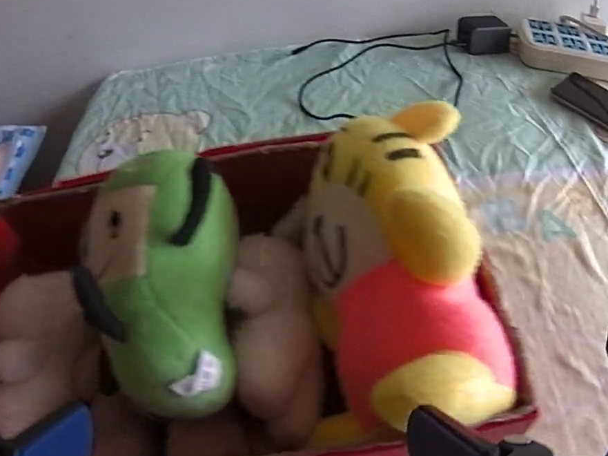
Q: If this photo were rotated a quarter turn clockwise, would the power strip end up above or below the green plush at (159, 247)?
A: below
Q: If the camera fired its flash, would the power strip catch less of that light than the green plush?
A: yes
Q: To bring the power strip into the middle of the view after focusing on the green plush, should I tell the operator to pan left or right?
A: right
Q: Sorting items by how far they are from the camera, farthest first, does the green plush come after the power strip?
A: yes
